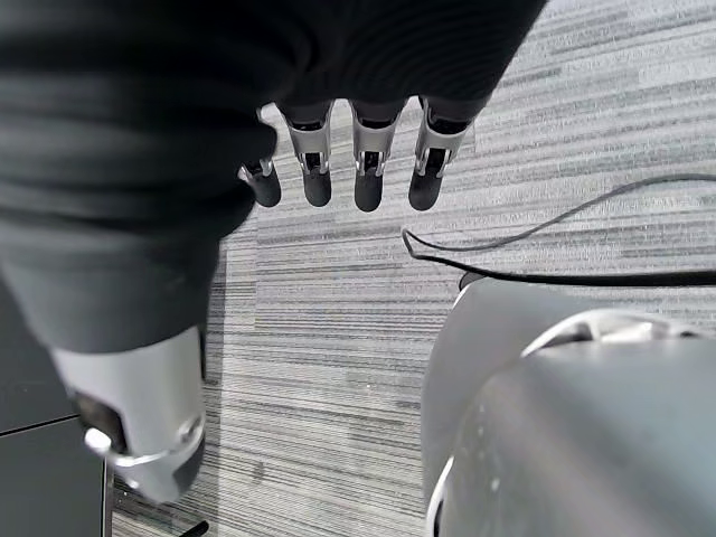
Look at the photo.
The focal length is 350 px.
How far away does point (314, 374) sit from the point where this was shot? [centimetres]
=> The camera is 65.2cm from point (314, 374).
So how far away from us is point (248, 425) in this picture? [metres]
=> It's 0.704m away.
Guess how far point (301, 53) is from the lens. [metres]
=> About 0.065m.
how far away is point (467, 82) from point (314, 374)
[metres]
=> Best guess: 0.609m.
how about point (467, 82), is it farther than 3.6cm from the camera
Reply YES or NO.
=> YES
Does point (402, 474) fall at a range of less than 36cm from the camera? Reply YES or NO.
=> NO
